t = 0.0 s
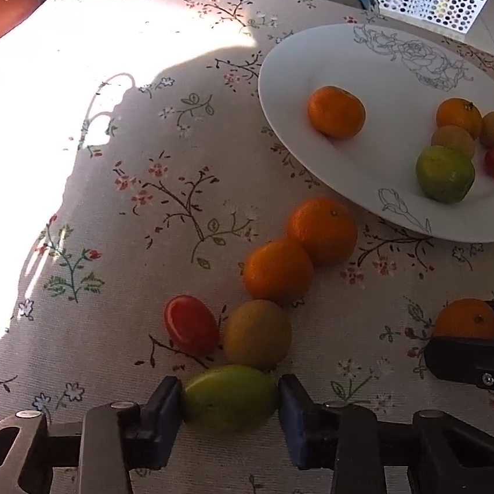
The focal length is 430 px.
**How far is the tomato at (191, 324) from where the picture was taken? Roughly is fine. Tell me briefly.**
17 cm from the camera.

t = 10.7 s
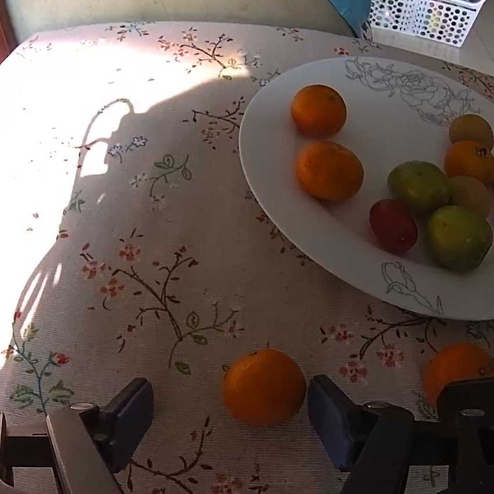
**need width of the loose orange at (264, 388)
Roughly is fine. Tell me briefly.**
Probably around 3 cm.

